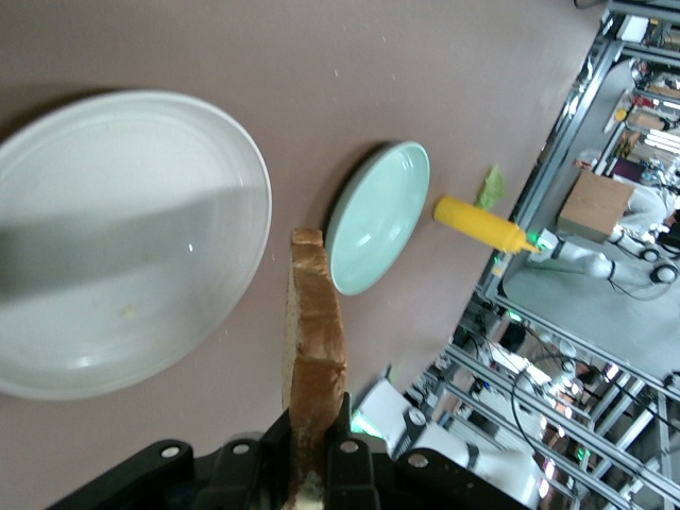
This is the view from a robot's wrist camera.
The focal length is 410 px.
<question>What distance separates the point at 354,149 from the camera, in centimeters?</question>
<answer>approximately 43.3 cm</answer>
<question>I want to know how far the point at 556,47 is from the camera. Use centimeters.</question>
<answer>approximately 88.6 cm</answer>
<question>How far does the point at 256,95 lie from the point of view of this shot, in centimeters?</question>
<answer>approximately 29.7 cm</answer>
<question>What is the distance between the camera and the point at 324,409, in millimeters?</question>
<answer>approximately 118 mm</answer>
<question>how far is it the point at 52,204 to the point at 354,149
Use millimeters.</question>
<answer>approximately 286 mm</answer>
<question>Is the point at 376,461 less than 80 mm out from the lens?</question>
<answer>no</answer>
